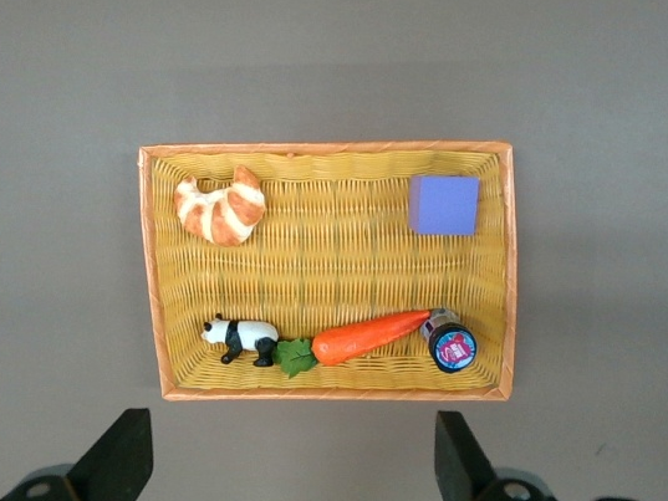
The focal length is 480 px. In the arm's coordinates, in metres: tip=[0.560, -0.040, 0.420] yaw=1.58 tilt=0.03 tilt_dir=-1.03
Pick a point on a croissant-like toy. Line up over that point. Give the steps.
Croissant-like toy: pixel (224, 215)
Where the gripper would land: (324, 273)
Gap right in the image ≈ -0.105 m
Gap up in the image ≈ 0.072 m
Image right, in the arm's axes = (cos(yaw), sin(yaw)) = (cos(1.58), sin(1.58)) = (-0.009, 1.000)
Image up, in the arm's axes = (-sin(yaw), cos(yaw)) = (-1.000, -0.009)
Move = gap right × image right + gap up × image up = -0.105 × (-0.009, 1.000) + 0.072 × (-1.000, -0.009) = (-0.071, -0.106) m
Goal = tip + move = (0.560, -0.040) + (-0.071, -0.106) = (0.489, -0.146) m
Distance to move = √((-0.071)² + (-0.106)²) = 0.128 m
Already lined up (within 0.02 m)? 0.128 ≥ 0.02, so no
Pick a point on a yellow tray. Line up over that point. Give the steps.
Yellow tray: pixel (332, 257)
Where the gripper would land: (324, 273)
Gap right in the image ≈ 0.010 m
Gap up in the image ≈ 0.019 m
Image right, in the arm's axes = (cos(yaw), sin(yaw)) = (cos(1.58), sin(1.58)) = (-0.009, 1.000)
Image up, in the arm's axes = (-sin(yaw), cos(yaw)) = (-1.000, -0.009)
Move = gap right × image right + gap up × image up = 0.010 × (-0.009, 1.000) + 0.019 × (-1.000, -0.009) = (-0.019, 0.010) m
Goal = tip + move = (0.560, -0.040) + (-0.019, 0.010) = (0.541, -0.030) m
Distance to move = √((-0.019)² + 0.010²) = 0.021 m
Already lined up (within 0.02 m)? 0.021 ≥ 0.02, so no
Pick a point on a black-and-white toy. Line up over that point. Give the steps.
Black-and-white toy: pixel (254, 336)
Where the gripper would land: (324, 273)
Gap right in the image ≈ -0.082 m
Gap up in the image ≈ -0.068 m
Image right, in the arm's axes = (cos(yaw), sin(yaw)) = (cos(1.58), sin(1.58)) = (-0.009, 1.000)
Image up, in the arm's axes = (-sin(yaw), cos(yaw)) = (-1.000, -0.009)
Move = gap right × image right + gap up × image up = -0.082 × (-0.009, 1.000) + (-0.068) × (-1.000, -0.009) = (0.069, -0.081) m
Goal = tip + move = (0.560, -0.040) + (0.069, -0.081) = (0.629, -0.121) m
Distance to move = √(0.069² + (-0.081)²) = 0.106 m
Already lined up (within 0.02 m)? 0.106 ≥ 0.02, so no
